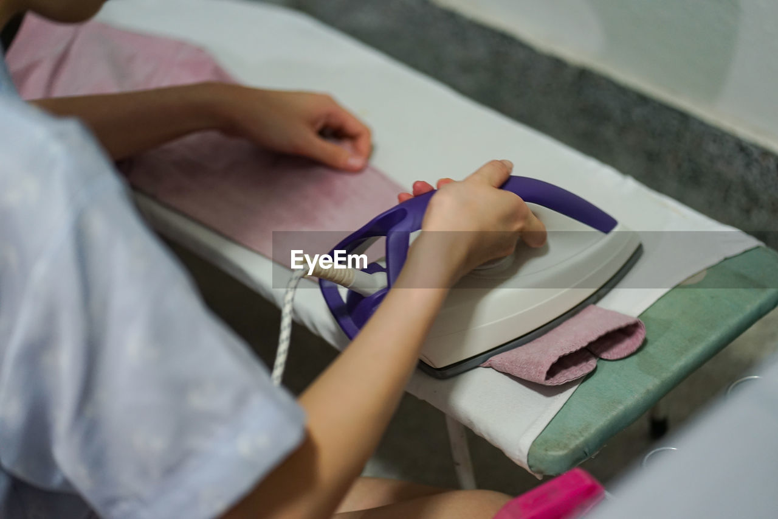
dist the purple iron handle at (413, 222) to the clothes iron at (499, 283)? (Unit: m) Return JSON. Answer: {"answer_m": 0.100}
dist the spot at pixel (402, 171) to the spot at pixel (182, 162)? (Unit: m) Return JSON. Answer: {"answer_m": 0.215}
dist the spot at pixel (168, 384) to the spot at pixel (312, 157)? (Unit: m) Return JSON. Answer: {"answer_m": 0.437}
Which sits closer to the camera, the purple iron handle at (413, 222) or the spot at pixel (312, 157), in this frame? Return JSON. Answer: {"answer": "purple iron handle at (413, 222)"}
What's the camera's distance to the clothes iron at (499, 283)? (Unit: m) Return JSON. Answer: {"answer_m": 0.838}
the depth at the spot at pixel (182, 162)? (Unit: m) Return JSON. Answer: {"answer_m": 1.026}
